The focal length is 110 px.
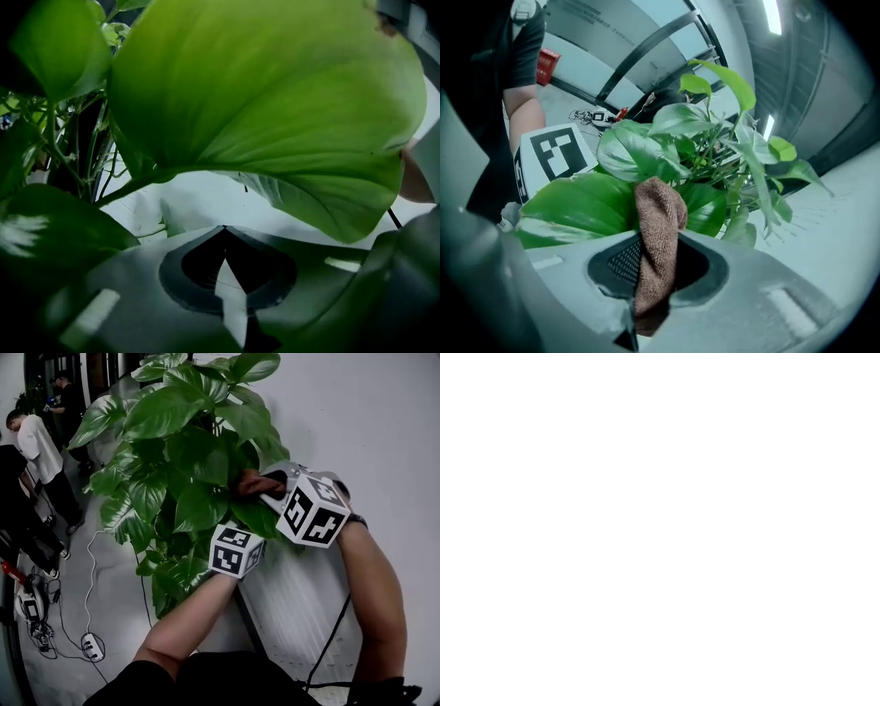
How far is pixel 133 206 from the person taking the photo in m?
0.515

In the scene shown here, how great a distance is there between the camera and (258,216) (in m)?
0.262

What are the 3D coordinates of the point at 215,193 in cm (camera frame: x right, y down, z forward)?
(-1.3, 5.0, 33.1)

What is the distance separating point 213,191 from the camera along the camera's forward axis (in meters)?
0.337

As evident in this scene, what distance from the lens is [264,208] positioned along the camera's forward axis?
26.1 cm

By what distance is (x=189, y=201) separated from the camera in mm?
363

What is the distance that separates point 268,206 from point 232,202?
95mm

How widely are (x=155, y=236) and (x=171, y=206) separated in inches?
5.94

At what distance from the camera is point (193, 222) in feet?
1.094

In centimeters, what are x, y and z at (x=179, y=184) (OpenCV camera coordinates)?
(-14.9, 2.9, 40.6)

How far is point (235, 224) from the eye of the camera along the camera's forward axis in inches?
11.07

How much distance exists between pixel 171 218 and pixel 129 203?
37.3 cm

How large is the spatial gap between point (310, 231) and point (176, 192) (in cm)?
42.1

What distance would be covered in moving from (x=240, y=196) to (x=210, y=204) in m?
0.093

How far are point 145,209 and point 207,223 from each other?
343 mm

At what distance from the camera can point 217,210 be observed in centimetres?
31.3

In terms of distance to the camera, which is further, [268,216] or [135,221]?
[135,221]

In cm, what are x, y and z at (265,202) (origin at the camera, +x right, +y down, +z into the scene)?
(11.3, 6.5, 26.4)

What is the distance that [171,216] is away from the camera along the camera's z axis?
1.243 ft
